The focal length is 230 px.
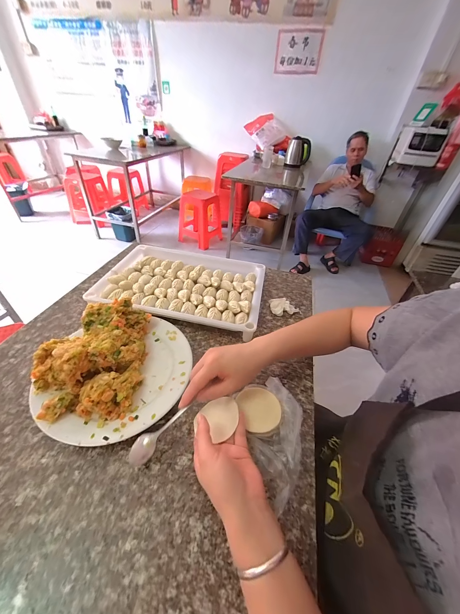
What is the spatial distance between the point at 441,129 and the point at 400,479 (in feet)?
8.32

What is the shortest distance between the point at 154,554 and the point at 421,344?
0.39 metres

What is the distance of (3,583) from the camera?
0.779 feet

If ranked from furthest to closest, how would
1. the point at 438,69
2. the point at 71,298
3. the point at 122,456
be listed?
the point at 438,69 > the point at 71,298 > the point at 122,456

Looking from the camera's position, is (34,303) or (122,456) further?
(34,303)

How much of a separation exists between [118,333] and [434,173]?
2.66 metres

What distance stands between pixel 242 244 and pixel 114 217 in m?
1.20

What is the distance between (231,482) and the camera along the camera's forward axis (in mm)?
242

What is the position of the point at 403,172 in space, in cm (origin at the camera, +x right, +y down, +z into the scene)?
(152.3, -118.1, 204.9)

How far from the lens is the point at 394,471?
25.3cm

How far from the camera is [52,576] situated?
0.803 feet

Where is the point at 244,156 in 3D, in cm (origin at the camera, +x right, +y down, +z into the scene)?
(14.4, -147.4, 228.7)

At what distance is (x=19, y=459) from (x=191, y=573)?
0.868ft

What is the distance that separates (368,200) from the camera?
2.10 m

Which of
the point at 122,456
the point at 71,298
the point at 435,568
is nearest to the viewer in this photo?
the point at 435,568

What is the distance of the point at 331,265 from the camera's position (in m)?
2.18

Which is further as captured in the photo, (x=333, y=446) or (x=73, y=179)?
(x=73, y=179)

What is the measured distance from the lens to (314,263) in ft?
7.08

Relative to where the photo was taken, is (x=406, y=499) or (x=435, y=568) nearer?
(x=435, y=568)

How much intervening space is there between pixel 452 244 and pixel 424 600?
256.0 centimetres

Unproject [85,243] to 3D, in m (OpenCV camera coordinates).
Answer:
(-1.495, -0.652, 2.405)

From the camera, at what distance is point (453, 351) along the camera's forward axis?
240 millimetres

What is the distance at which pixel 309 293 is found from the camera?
64.7cm
